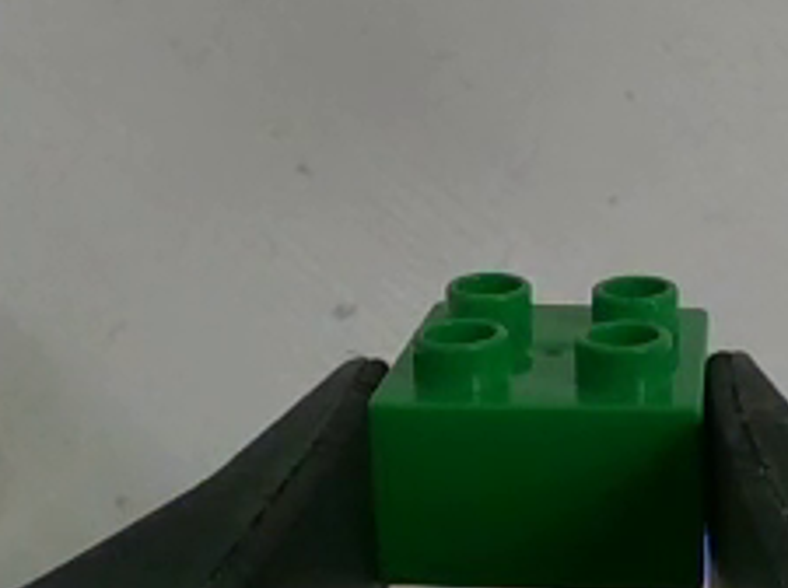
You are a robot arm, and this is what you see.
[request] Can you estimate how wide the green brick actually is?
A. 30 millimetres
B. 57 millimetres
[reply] A.
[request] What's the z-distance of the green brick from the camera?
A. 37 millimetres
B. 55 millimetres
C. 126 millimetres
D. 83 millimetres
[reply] C.
